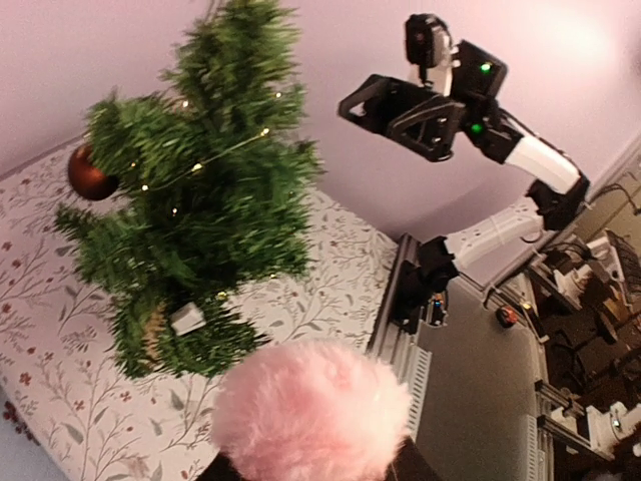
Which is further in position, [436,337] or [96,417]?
[436,337]

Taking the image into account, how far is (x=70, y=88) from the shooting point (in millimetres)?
497

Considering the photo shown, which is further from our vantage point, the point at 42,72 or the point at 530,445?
the point at 530,445

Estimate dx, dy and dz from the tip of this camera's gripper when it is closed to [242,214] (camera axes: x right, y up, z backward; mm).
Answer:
(-48, 65, -123)

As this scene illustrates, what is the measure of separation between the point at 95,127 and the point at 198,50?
83mm

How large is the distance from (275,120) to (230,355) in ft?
0.60

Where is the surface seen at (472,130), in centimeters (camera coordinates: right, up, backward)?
(20.0, 13.6, -39.6)

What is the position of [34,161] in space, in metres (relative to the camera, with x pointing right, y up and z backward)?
(-0.536, 0.140, -0.483)

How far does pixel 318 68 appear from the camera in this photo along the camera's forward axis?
2.395 feet

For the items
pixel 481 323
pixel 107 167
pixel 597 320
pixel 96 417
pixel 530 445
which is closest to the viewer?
pixel 107 167

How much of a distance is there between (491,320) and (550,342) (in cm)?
248.6

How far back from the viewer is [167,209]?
222 millimetres

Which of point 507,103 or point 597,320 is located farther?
point 597,320

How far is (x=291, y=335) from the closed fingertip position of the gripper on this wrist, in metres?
0.45

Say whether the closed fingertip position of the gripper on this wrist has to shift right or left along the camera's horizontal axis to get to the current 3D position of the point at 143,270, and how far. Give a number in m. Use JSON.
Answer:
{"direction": "left", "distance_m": 0.122}

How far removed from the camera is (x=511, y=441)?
56.1 cm

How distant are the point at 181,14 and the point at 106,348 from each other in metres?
0.72

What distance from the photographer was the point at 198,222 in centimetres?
21.9

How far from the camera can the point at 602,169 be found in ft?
1.99

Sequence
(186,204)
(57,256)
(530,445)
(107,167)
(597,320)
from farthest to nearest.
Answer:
(597,320) → (530,445) → (57,256) → (186,204) → (107,167)

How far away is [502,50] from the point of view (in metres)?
0.57

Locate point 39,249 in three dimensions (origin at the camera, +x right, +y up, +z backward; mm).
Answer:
(-421, -20, -400)

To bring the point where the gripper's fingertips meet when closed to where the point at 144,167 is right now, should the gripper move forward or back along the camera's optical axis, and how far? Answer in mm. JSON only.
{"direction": "forward", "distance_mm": 97}

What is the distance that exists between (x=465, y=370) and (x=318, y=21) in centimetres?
83.2

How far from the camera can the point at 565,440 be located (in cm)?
61.7

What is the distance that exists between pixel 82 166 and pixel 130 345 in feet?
0.48

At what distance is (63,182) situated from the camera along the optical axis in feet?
1.62
